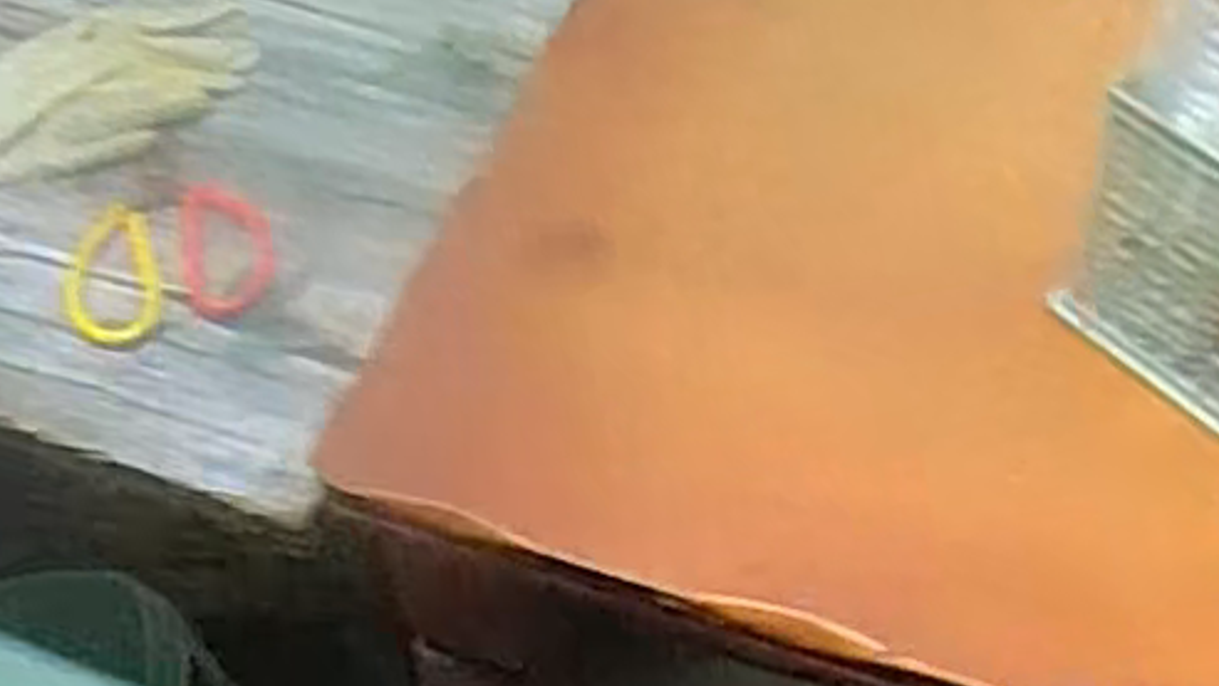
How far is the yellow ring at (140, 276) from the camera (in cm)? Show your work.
Opposite edges: (114, 206), (114, 348)
Real size ≈ 7.8 cm
Size in pixels = 348 - 206 = 142 px
Focal length ≈ 1620 px
Depth = focal length · real size / size in pixels = 1620 · 7.8 / 142 = 89.0 cm
